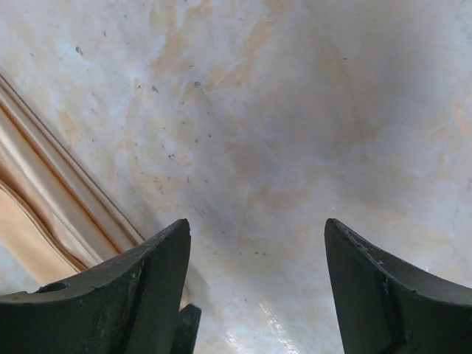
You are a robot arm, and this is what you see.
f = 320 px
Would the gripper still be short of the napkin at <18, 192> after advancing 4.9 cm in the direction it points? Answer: yes
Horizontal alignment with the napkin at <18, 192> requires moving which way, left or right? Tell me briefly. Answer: With respect to the fingers, the napkin at <18, 192> is located on the left.
